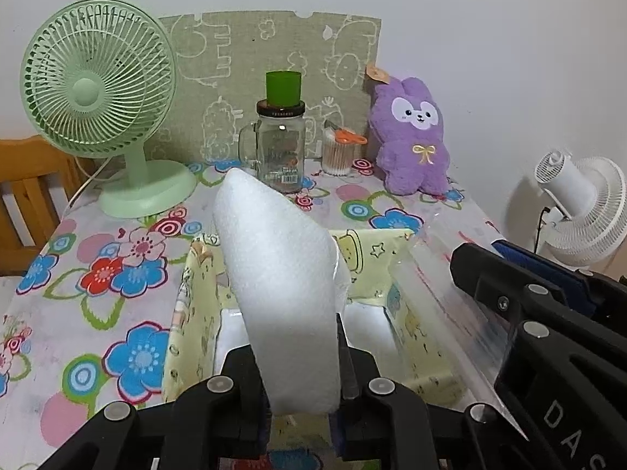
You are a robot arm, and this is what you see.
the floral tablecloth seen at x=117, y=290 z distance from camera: 34.8 cm
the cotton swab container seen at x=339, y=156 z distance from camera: 56.3 cm
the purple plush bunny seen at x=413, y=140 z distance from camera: 51.1 cm
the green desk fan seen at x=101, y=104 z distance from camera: 32.4 cm
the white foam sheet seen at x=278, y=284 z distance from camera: 8.0 cm
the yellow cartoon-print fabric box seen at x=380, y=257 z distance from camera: 29.8 cm
